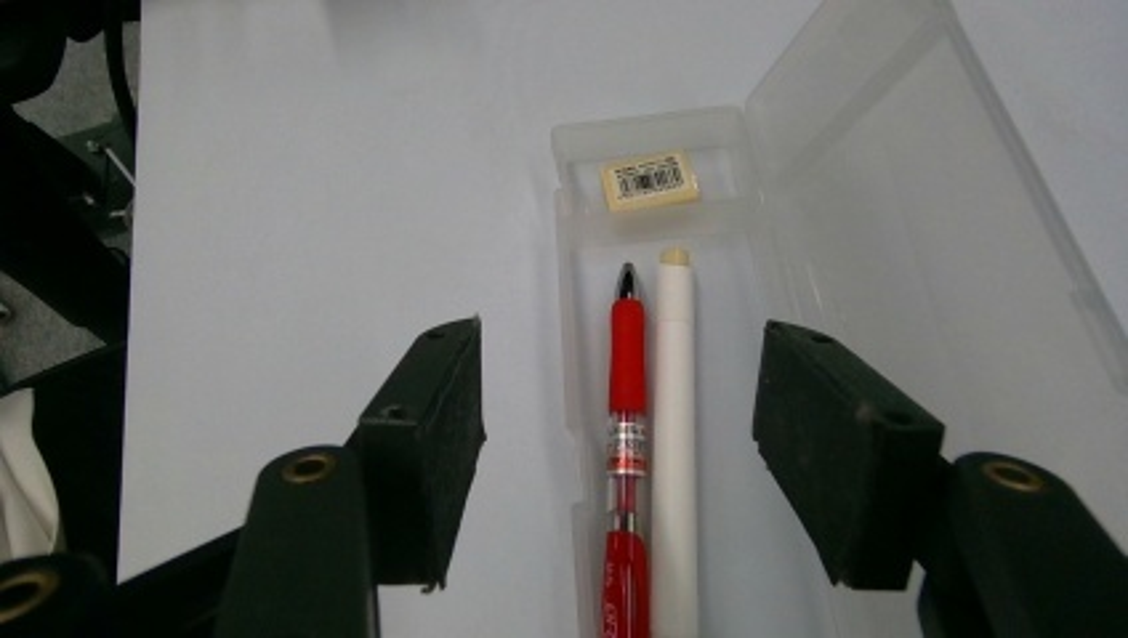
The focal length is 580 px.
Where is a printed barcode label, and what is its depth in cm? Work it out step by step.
Location: (653, 179)
Endpoints: (606, 187), (693, 175)
Size in pixels = sqrt((693 - 606)^2 + (187 - 175)^2) = 88 px
Actual size ≈ 3.2 cm
Depth = focal length * actual size / size in pixels = 580 * 3.2 / 88 = 21.1 cm
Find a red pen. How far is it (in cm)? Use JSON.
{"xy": [629, 466], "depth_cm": 16.9}
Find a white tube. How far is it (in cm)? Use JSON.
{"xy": [674, 447], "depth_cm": 17.5}
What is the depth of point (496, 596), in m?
0.170
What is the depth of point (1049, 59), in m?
0.230
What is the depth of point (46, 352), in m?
1.052
